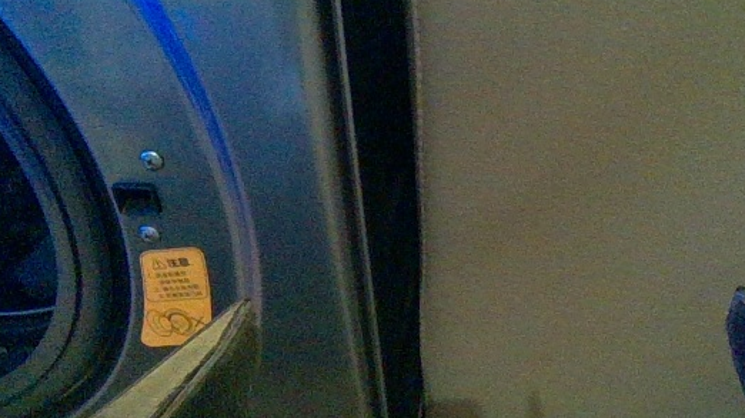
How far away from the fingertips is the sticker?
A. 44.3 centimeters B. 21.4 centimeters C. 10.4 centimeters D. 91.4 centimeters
B

